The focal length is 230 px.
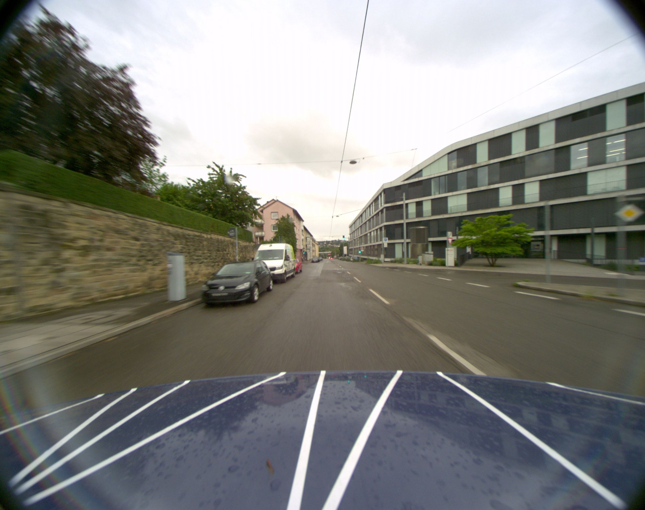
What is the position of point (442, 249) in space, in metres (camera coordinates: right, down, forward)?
(20.08, -1.32, 38.18)

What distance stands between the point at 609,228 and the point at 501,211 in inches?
386

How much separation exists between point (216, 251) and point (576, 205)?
38444 millimetres

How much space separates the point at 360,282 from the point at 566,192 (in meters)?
32.0

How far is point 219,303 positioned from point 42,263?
14.9 ft

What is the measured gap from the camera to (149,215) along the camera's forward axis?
1032cm

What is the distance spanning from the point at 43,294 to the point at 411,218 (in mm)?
43658

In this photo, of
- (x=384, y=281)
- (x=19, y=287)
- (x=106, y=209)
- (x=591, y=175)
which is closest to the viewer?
(x=19, y=287)

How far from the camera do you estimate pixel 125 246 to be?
856 cm

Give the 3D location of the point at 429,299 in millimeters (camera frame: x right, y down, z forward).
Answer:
(4202, 1658, 8992)

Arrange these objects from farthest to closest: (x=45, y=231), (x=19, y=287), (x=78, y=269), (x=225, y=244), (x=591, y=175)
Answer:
(x=591, y=175) > (x=225, y=244) > (x=78, y=269) > (x=45, y=231) > (x=19, y=287)

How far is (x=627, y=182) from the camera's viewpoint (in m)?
24.7

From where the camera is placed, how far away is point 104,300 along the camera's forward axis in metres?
7.51

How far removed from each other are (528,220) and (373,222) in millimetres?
32657

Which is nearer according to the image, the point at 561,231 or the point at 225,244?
the point at 225,244

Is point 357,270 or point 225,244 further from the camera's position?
point 357,270

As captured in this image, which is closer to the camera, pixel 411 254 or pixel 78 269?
pixel 78 269

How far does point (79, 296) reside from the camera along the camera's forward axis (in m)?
6.78

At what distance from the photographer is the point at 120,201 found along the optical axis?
8.87 meters

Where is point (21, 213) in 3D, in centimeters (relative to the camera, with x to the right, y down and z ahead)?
(-760, -111, 570)

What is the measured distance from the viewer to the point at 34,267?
5.83 m

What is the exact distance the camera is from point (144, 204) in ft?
32.9

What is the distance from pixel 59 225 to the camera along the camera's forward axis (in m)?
6.52
